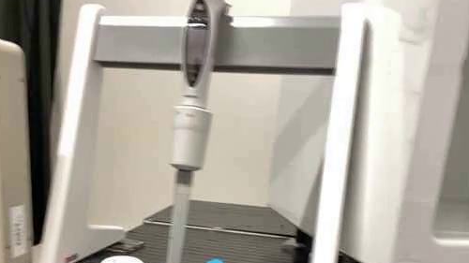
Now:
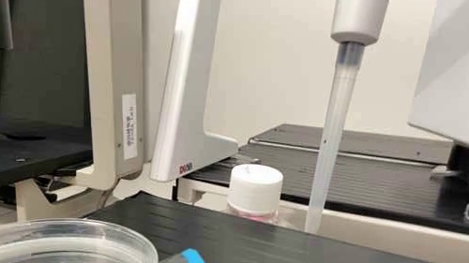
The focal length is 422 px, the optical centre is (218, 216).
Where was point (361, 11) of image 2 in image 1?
[185, 149]
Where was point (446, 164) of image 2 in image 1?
[295, 237]
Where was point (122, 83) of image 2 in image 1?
[10, 198]
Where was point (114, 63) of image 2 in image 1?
[3, 184]
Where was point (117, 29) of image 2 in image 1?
[5, 159]
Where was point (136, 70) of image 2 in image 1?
[23, 186]
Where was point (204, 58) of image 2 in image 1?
[85, 171]
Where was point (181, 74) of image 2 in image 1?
[63, 186]
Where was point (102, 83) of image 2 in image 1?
out of view
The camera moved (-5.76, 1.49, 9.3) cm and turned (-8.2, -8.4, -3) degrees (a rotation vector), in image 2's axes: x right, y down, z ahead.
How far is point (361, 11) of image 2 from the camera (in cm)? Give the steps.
Match in image 1: (185, 149)
Lens distortion: small
With the camera's turn undone = (185, 149) rotated by (8.2, 8.4, 3) degrees = (252, 85)
Parallax in x = 252 − 361 = -109 px
Pixels from centre = 252 − 218 = 34 px
Depth = (focal length × move right − pixels from centre × move ahead) ÷ parallax = (422 × (-5.76) − 34 × 9.3) ÷ (-109) = (-2430.72 − 316.2) ÷ (-109) = -2746.92 ÷ (-109) = 25.2 cm
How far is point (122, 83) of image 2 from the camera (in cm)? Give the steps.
Match in image 1: (10, 198)
Lens distortion: small
With the camera's turn undone = (10, 198) rotated by (8.2, 8.4, 3) degrees = (82, 131)
Parallax in y = 131 − 83 = 48 px
Pixels from centre = 131 − 216 = -85 px
Depth = (focal length × move down − pixels from centre × move ahead) ÷ parallax = (422 × 1.49 − (-85) × 9.3) ÷ 48 = (628.78 − (-790.5)) ÷ 48 = 1419.28 ÷ 48 = 29.6 cm
